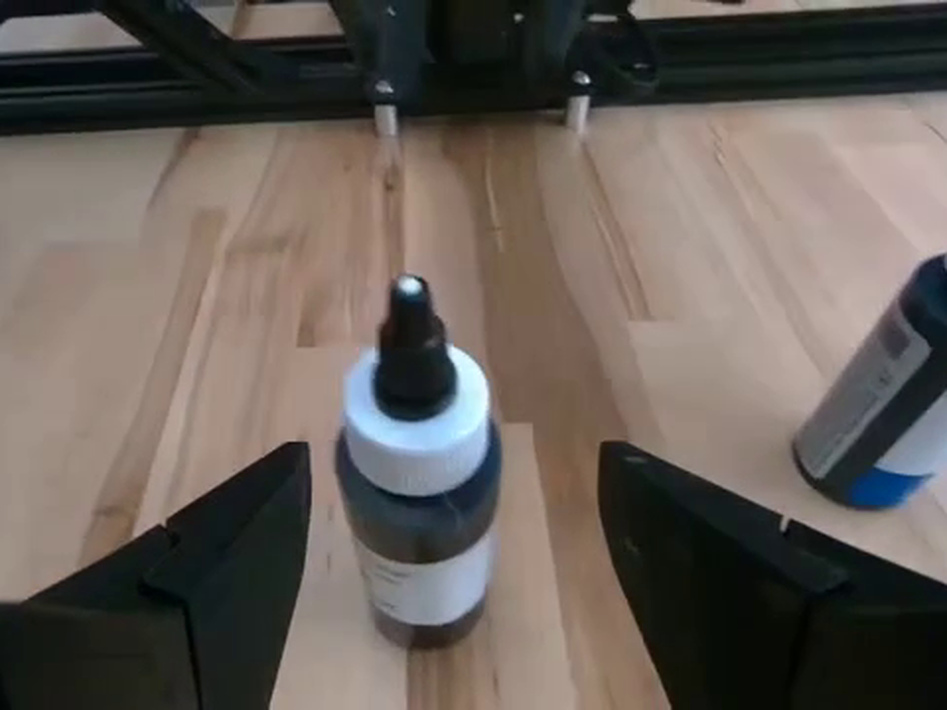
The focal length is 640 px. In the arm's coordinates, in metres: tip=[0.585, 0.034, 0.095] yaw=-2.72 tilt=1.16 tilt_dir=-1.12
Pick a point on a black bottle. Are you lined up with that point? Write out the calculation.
Black bottle: at (417, 484)
Going straight down, the gripper lands at: (463, 489)
Gap right in the picture ≈ -0.008 m
Gap up in the picture ≈ 0.000 m
Picture right, in the arm's axes = (cos(yaw), sin(yaw)) = (cos(-2.72), sin(-2.72)) = (-0.912, -0.409)
Picture up, in the arm's axes = (-sin(yaw), cos(yaw)) = (0.409, -0.912)
Move = gap right * picture right + gap up * picture up = -0.008 * (-0.912, -0.409) + 0.000 * (0.409, -0.912) = (0.007, 0.003) m
Target = tip + move = (0.585, 0.034) + (0.007, 0.003) = (0.592, 0.037) m
Distance to move = sqrt(0.007^2 + 0.003^2) = 0.008 m
Lined up (within 0.02 m)? 0.008 < 0.02, so yes
